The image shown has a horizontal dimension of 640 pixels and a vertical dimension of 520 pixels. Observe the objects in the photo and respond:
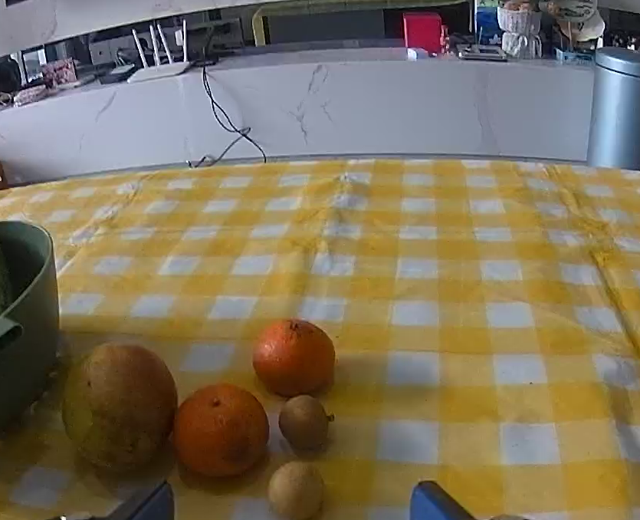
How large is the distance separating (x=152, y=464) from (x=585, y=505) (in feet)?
0.71

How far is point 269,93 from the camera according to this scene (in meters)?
1.74

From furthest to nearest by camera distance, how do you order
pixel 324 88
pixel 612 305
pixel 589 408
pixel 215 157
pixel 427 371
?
pixel 215 157
pixel 324 88
pixel 612 305
pixel 427 371
pixel 589 408

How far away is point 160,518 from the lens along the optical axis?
11.2cm

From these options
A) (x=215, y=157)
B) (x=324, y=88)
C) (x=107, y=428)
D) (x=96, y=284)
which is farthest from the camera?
(x=215, y=157)

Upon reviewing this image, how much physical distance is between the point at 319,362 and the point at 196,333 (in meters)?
0.11

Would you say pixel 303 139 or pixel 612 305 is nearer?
pixel 612 305

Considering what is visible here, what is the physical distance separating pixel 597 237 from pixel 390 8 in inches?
63.62

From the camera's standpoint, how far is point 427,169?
1.918 ft

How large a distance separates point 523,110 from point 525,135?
0.269 feet

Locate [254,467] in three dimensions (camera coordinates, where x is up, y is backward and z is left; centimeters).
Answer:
(-10.1, -26.9, 3.2)

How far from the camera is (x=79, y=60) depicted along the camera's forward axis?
79.24 inches

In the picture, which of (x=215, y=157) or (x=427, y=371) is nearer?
(x=427, y=371)

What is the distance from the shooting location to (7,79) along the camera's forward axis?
2.08m

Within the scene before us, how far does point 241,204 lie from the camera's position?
0.55m

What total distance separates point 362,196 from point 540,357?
26.0cm

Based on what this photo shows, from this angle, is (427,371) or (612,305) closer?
(427,371)

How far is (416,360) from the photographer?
33.1cm

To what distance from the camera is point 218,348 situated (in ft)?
1.17

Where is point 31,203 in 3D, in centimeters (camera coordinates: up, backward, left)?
(7.8, -62.8, 34.2)

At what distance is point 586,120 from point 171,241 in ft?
5.10

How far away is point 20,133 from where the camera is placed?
6.188 feet

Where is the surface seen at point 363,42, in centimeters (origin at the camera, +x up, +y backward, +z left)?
(75.8, -189.5, -15.4)
